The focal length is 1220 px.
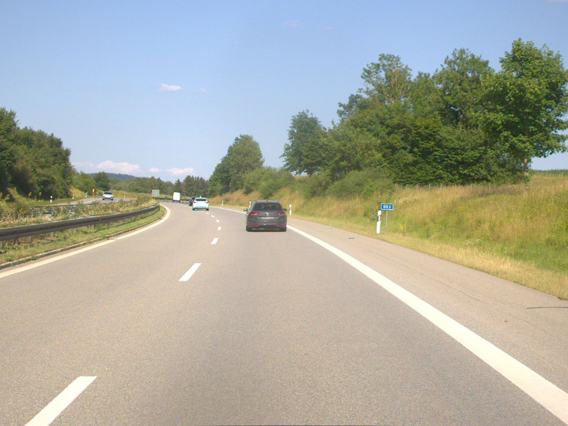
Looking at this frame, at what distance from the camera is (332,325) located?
49.0 ft

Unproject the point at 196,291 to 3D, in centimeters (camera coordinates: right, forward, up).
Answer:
(-145, 2023, -130)

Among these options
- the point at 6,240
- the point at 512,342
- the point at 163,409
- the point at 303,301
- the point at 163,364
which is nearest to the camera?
the point at 163,409

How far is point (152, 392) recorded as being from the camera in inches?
388

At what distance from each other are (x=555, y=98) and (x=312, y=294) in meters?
41.4

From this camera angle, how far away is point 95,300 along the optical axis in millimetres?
18478

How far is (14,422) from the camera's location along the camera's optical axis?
8.50 m

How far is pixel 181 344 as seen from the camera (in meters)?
13.0

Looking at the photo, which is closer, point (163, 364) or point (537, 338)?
point (163, 364)

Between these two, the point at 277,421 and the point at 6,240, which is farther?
the point at 6,240

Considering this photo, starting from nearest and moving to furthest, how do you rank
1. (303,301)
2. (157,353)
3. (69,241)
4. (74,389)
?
(74,389) < (157,353) < (303,301) < (69,241)

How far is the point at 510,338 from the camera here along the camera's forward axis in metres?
13.5

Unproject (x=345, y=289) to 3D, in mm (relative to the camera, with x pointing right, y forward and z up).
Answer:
(1033, 20504, -1275)

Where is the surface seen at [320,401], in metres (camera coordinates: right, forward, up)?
(0.28, 9.27, -1.43)

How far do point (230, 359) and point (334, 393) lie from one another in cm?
230

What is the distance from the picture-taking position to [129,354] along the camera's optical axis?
1217 centimetres

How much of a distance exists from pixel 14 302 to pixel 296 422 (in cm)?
1047

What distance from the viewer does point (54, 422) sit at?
839 centimetres

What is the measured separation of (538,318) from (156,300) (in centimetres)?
589

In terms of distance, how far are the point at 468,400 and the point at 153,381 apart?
106 inches

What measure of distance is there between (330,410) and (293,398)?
0.60 m

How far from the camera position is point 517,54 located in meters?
59.5

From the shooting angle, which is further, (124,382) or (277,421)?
(124,382)
